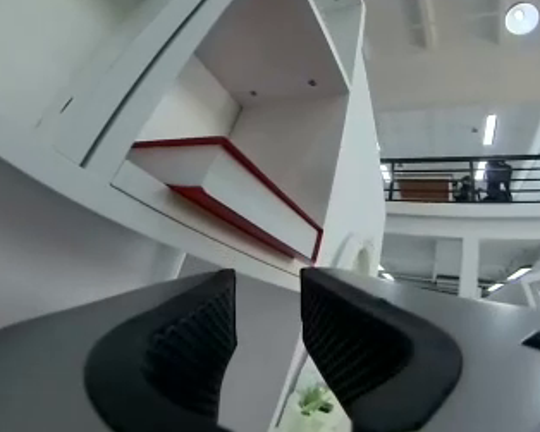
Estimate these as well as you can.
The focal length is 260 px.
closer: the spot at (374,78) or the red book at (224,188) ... the red book at (224,188)
